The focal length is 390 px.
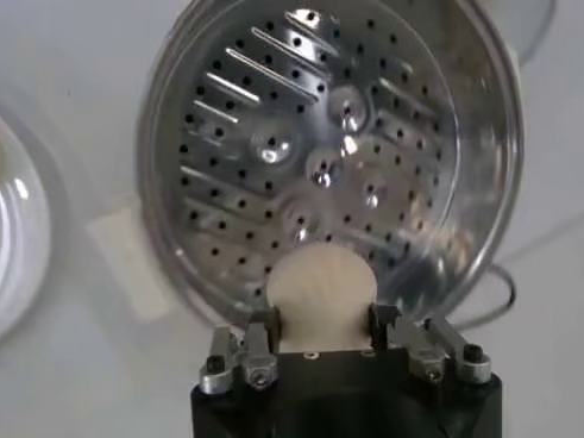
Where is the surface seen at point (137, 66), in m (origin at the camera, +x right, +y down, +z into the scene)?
(-0.165, -0.163, 0.425)

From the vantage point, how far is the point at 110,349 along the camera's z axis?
1.575ft

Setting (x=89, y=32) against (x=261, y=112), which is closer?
(x=261, y=112)

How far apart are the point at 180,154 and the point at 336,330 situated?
18.1 centimetres

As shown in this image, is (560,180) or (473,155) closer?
(473,155)

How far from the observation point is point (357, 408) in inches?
5.08

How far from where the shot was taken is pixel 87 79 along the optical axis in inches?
16.26

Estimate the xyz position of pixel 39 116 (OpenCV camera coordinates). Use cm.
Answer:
(-25.7, -10.5, 40.7)

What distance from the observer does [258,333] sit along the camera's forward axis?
0.19 meters

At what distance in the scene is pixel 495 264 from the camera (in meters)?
0.62

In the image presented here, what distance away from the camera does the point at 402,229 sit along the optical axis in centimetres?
37.2

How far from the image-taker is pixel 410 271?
363 mm

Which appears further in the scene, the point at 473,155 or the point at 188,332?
the point at 188,332

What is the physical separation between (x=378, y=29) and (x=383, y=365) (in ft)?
0.94

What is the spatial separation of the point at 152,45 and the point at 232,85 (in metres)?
0.17

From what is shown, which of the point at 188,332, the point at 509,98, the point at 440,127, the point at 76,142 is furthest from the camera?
the point at 188,332

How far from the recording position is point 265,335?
187mm

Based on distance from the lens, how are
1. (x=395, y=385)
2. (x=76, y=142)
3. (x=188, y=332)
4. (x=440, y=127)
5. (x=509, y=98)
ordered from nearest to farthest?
1. (x=395, y=385)
2. (x=509, y=98)
3. (x=440, y=127)
4. (x=76, y=142)
5. (x=188, y=332)

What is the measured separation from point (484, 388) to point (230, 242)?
0.761 ft

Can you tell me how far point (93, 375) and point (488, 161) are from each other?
0.50 m

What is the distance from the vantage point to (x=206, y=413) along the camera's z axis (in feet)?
0.44

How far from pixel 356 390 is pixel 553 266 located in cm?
58.4

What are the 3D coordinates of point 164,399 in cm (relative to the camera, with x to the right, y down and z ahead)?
(-16.8, 23.8, 51.7)
